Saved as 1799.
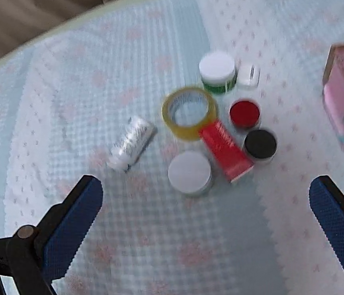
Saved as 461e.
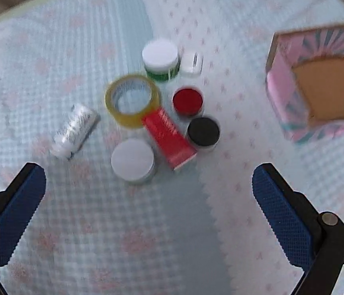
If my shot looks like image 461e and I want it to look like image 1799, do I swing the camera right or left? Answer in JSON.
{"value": "left"}
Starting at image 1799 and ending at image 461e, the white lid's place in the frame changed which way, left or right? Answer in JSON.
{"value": "left"}
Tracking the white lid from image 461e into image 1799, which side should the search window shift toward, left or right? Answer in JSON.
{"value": "right"}
